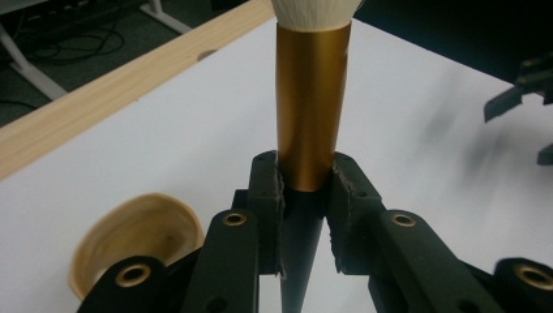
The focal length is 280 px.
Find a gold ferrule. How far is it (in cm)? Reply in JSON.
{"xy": [312, 52], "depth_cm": 6.8}
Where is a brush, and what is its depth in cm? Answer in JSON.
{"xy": [313, 25], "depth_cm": 6.5}
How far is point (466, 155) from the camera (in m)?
0.357
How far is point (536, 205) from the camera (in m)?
0.323
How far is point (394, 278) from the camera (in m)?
0.063
